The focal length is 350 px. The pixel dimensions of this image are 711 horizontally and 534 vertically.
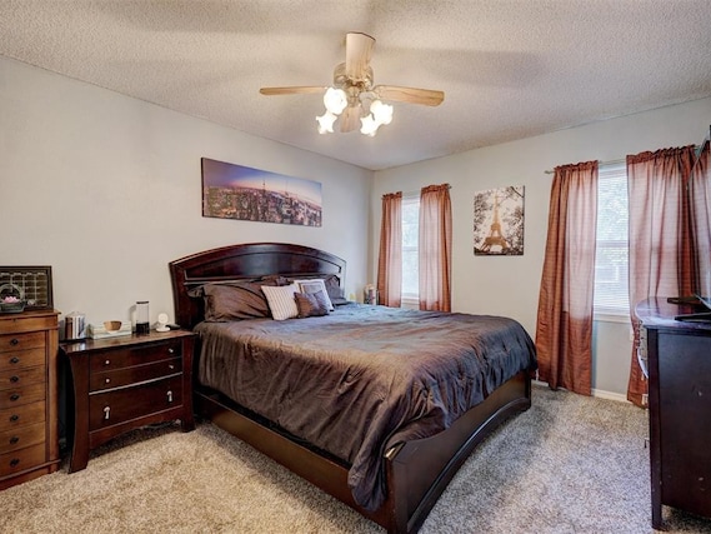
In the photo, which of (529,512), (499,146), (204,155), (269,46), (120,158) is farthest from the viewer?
(499,146)

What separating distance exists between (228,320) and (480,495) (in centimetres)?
224

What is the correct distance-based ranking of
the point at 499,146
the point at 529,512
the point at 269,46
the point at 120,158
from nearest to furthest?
the point at 529,512
the point at 269,46
the point at 120,158
the point at 499,146

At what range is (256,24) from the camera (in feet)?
6.61

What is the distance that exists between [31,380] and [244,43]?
8.07 ft

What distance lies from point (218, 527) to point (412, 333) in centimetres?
160

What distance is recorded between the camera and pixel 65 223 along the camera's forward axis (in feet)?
8.35

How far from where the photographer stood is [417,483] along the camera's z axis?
5.64 ft

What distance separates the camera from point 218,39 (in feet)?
7.08

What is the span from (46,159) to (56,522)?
90.3 inches

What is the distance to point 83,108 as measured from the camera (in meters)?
2.62

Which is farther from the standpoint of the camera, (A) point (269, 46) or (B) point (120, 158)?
(B) point (120, 158)

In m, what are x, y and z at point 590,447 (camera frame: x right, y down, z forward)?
(1.65, 1.26, 2.48)

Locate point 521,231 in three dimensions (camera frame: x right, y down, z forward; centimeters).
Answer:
(186, -39, 393)

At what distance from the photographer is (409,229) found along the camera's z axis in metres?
4.96

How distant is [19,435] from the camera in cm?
204

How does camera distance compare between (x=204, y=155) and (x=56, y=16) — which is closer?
(x=56, y=16)

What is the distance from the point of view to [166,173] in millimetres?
3114

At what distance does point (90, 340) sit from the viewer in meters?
2.44

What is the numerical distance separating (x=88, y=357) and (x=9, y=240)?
3.21ft

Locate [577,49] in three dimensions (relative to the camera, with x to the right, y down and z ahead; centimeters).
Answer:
(143, -140, 226)

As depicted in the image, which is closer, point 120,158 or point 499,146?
point 120,158

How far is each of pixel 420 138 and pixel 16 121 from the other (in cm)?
341
